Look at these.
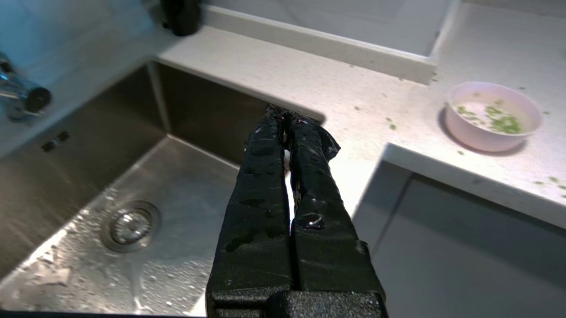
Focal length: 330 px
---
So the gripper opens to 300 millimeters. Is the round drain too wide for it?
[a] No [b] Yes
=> a
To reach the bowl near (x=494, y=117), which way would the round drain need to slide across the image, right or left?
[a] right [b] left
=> a
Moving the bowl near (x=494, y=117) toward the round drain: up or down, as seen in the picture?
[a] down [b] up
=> a
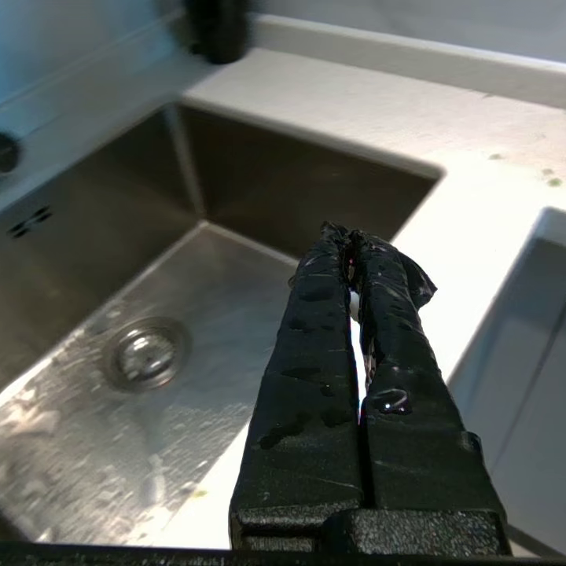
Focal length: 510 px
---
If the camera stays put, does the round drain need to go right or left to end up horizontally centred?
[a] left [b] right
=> b
